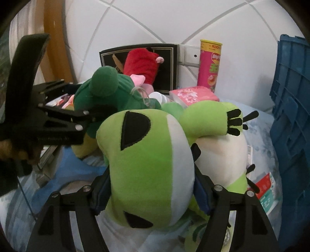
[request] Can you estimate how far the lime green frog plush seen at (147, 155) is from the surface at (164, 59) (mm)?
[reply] 328 mm
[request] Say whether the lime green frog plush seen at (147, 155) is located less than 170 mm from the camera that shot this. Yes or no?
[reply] yes
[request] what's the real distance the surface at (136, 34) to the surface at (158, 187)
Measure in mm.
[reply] 559 mm
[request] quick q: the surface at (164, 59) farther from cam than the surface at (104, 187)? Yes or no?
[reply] yes
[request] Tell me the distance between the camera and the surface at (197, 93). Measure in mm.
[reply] 282 mm
